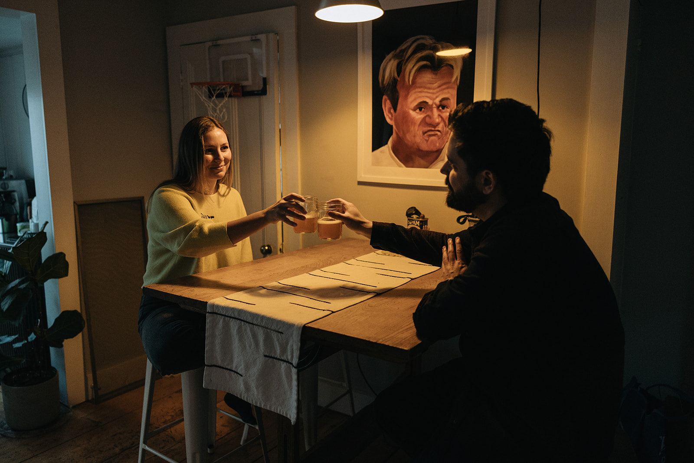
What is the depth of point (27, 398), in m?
2.504
